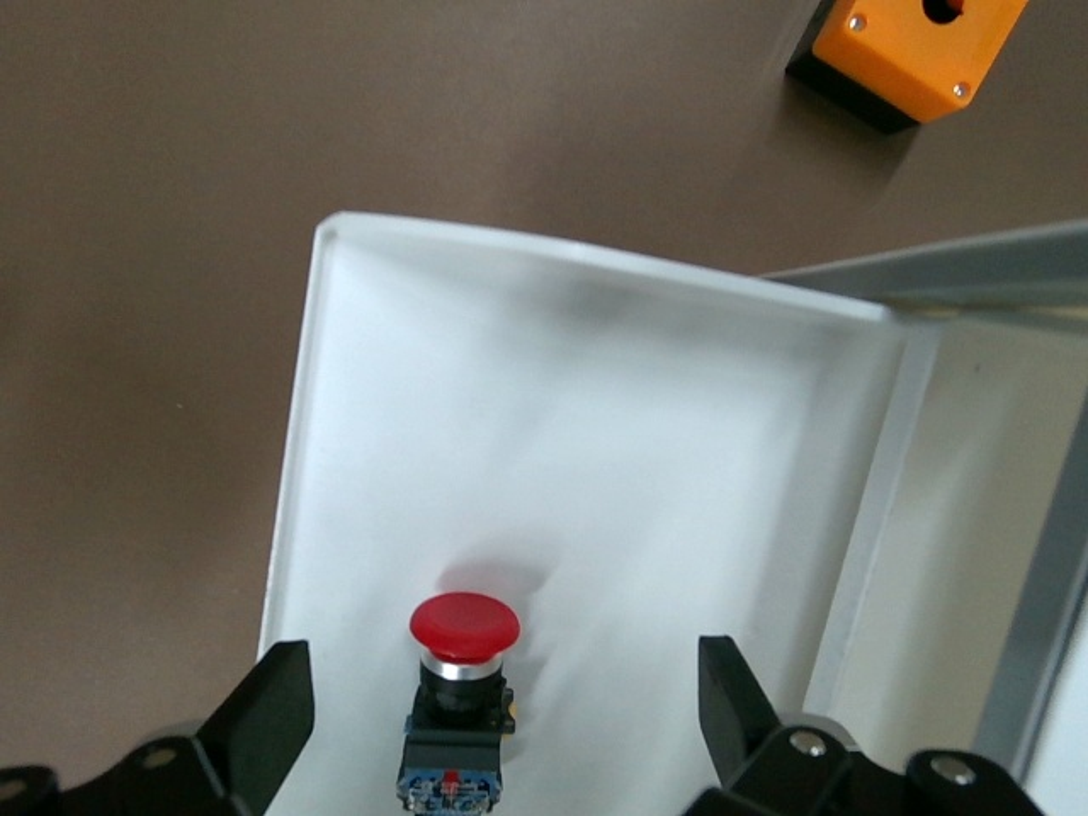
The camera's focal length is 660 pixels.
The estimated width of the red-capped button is 4 cm.
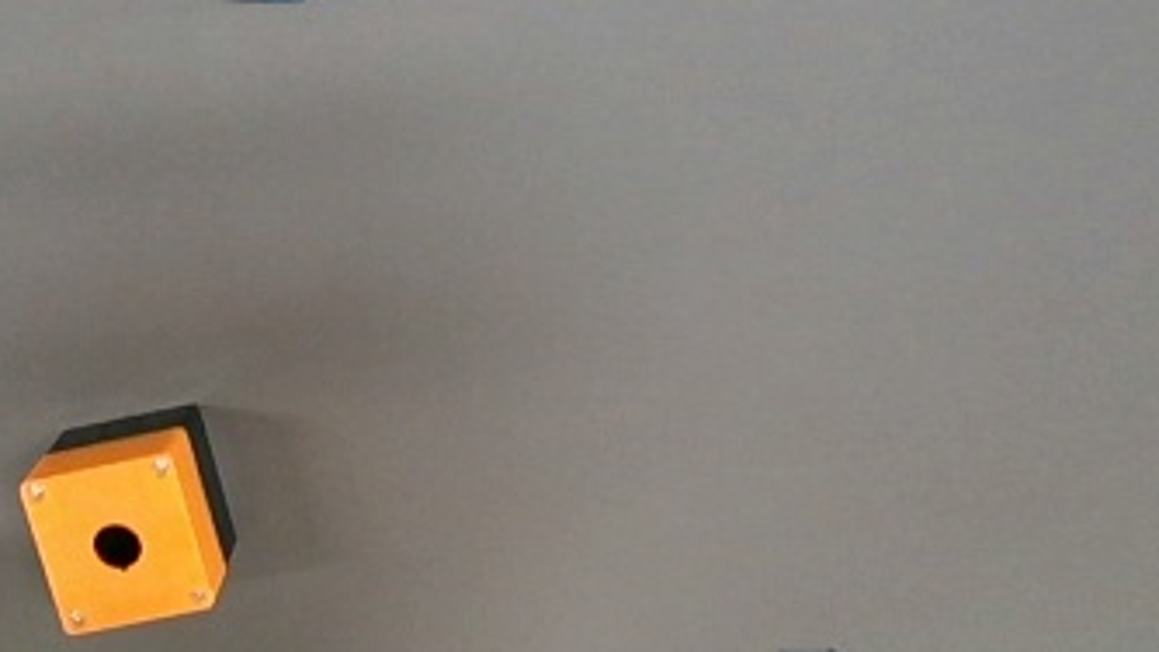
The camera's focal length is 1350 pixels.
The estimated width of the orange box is 9 cm.
